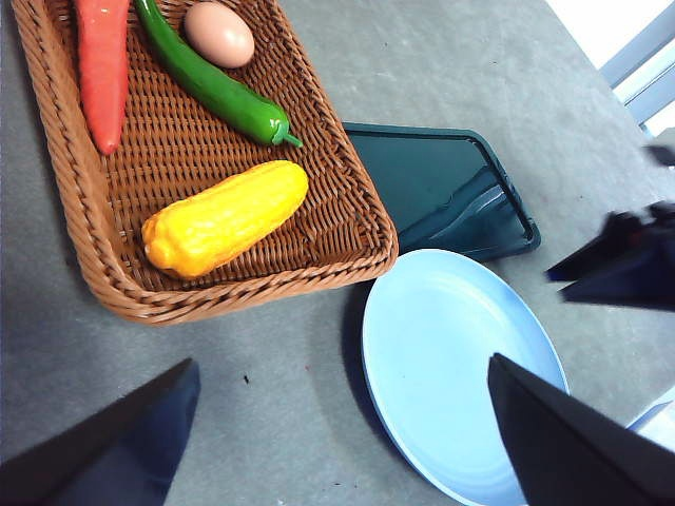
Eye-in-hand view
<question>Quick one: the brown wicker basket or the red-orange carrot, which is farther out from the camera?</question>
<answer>Probably the red-orange carrot.</answer>
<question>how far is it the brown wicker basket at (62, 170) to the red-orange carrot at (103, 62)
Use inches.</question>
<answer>The distance is about 4.3 inches.</answer>
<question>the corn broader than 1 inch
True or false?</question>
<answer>true</answer>
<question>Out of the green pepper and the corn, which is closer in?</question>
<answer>Looks like the corn.</answer>
